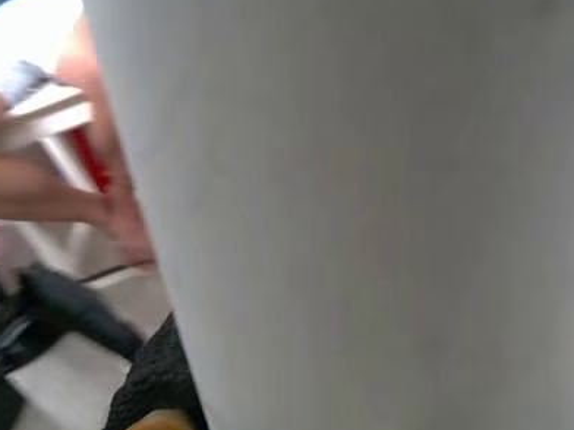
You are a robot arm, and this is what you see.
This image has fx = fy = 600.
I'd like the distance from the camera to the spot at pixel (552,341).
6.0 cm
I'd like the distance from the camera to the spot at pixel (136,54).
5.6 cm
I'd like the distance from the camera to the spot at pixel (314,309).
6.1 cm
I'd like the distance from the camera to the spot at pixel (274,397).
7.0 cm
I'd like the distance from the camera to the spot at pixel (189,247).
6.6 cm
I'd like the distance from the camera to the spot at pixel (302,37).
4.7 cm
